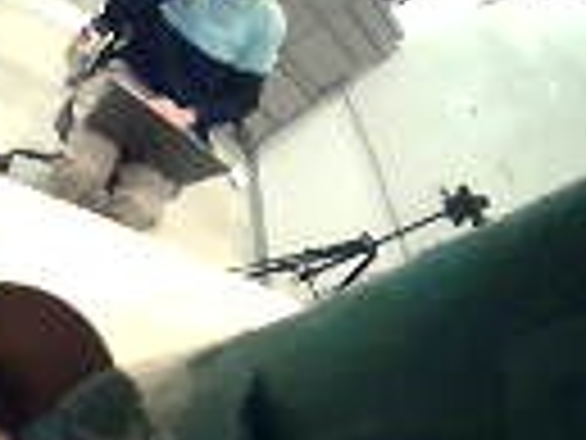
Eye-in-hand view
<question>I'm trying to figure out if the surface at (84,38) or the surface at (52,179) is closer to the camera. Which? Use a full sentence.</question>
<answer>Between the surface at (84,38) and the surface at (52,179), the one closer to the camera is the surface at (52,179).</answer>
<question>Is the surface at (138,251) in front of the surface at (320,197), as seen from the camera?</question>
<answer>Yes.</answer>
<question>How far is the surface at (202,24) located from the surface at (52,179), in m? Use a full sentence.</question>
<answer>Measured in 3D, the distance from the surface at (202,24) to the surface at (52,179) is 0.60 m.</answer>
<question>What's the depth to the surface at (320,52), in m? Use a full sentence.</question>
<answer>The camera is separated from the surface at (320,52) by 2.14 m.</answer>
<question>Range to the surface at (202,24), in m? Use a full sentence.</question>
<answer>The depth at the surface at (202,24) is 0.94 m.</answer>
<question>Camera distance of the surface at (315,70), in m? Use a full sentence.</question>
<answer>The distance from the camera to the surface at (315,70) is 2.24 m.</answer>
<question>dist the surface at (320,52) to the surface at (84,38), in m? Use a full sentence.</question>
<answer>distance from the surface at (320,52) to the surface at (84,38) is roughly 1.36 m</answer>
<question>Using depth, how far is the surface at (138,251) from the surface at (320,197), in m? Use a full sentence.</question>
<answer>As the crow flies, the surface at (138,251) to the surface at (320,197) is 1.52 m.</answer>
